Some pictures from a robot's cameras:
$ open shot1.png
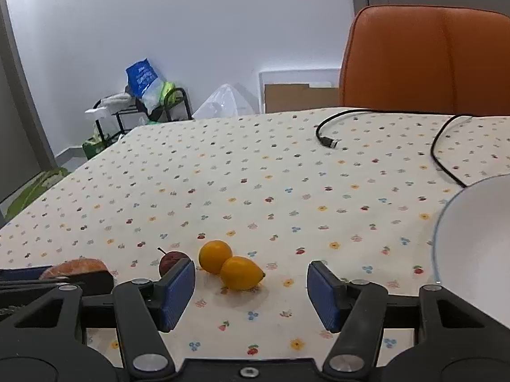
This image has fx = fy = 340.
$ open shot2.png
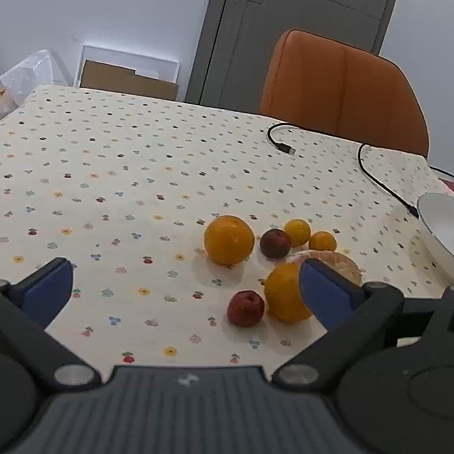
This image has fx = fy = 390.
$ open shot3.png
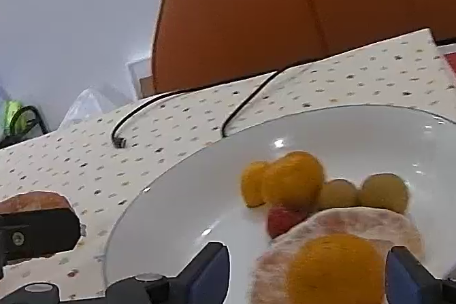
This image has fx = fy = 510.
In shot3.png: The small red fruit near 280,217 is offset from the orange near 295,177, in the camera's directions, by 8 millimetres left, 20 millimetres down and 15 millimetres back.
